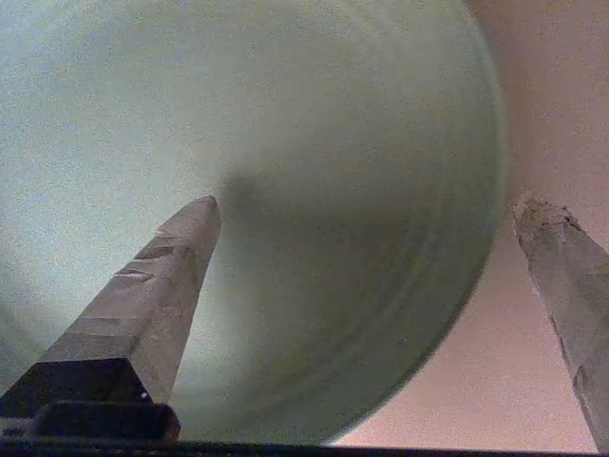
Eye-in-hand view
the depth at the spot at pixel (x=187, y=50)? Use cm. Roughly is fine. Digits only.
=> 16
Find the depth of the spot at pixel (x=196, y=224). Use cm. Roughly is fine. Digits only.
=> 11
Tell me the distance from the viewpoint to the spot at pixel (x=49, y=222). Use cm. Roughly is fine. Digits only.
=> 15
